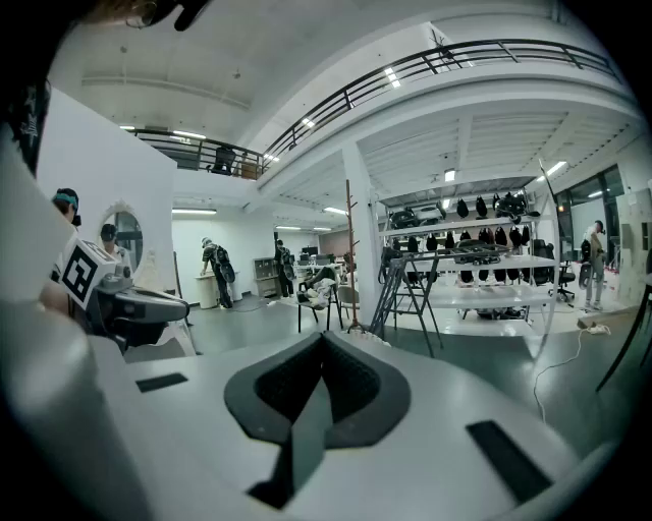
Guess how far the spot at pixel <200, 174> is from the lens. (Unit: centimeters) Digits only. 244
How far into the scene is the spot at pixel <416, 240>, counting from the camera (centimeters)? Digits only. 205
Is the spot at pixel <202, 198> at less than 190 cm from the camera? No
